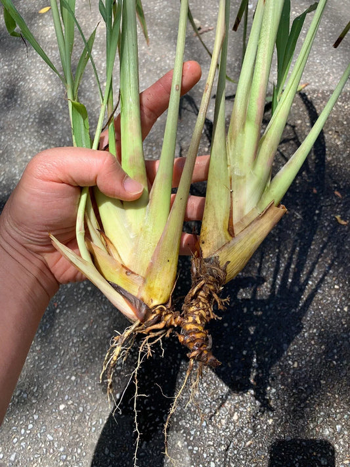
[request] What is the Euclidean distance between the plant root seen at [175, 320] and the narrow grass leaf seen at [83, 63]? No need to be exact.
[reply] 16 centimetres
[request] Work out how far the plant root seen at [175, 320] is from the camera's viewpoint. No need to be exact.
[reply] 33 centimetres
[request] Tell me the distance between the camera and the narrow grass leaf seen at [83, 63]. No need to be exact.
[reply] 34 centimetres
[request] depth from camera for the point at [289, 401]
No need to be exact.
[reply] 39 centimetres
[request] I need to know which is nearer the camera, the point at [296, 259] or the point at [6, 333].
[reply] the point at [6, 333]
